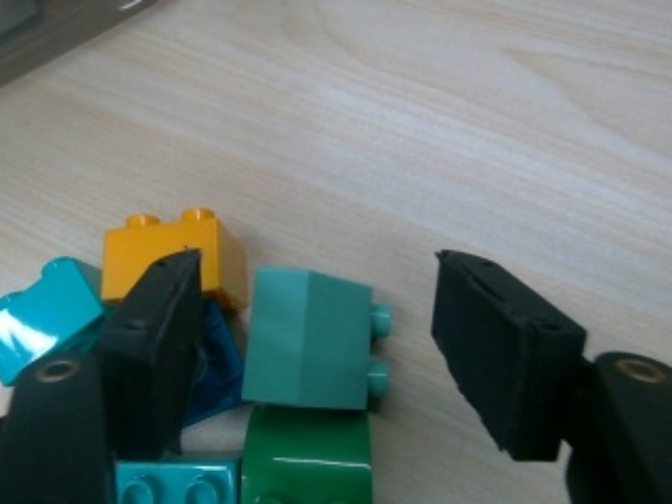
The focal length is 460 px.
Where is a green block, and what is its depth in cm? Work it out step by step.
Pixel: (307, 446)
Edge pixels: (244, 454), (370, 454)
Apparent size = 370 - 244 = 126 px
Real size ≈ 3.1 cm
Depth = focal length * real size / apparent size = 460 * 3.1 / 126 = 11.3 cm
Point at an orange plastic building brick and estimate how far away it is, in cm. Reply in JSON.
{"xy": [145, 240], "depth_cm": 11.8}
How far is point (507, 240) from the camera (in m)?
0.14
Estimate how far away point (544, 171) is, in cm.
14.0
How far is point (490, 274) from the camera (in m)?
0.08
